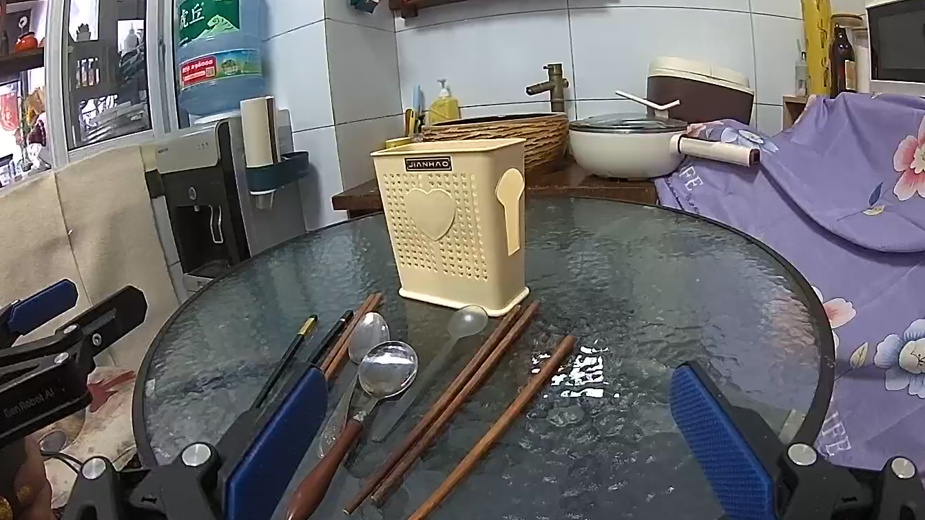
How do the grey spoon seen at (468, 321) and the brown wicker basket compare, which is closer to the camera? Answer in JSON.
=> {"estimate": "grey spoon"}
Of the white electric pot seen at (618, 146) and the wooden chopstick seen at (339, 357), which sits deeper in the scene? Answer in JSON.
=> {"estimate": "white electric pot"}
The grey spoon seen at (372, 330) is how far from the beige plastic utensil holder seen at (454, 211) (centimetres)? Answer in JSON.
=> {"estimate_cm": 12.8}
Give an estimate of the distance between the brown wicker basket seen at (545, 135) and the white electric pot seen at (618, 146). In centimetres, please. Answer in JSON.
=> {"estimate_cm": 19.5}
